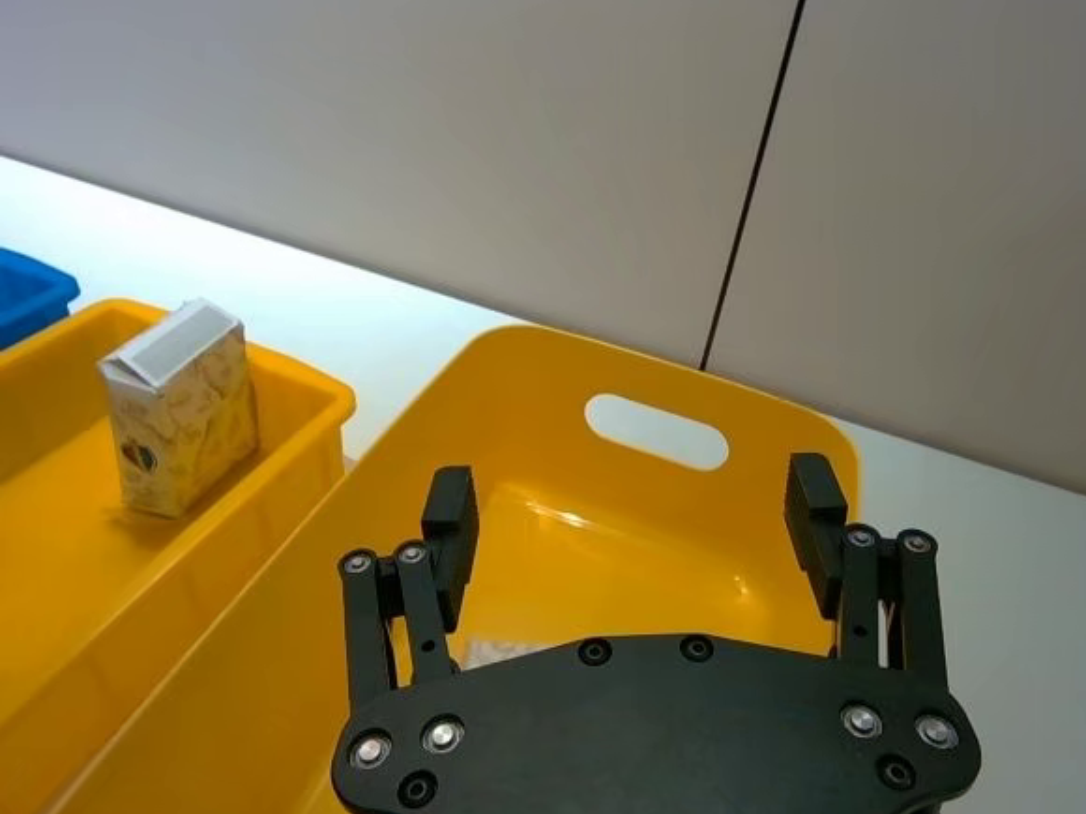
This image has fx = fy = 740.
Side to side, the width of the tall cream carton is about 7.1 centimetres.
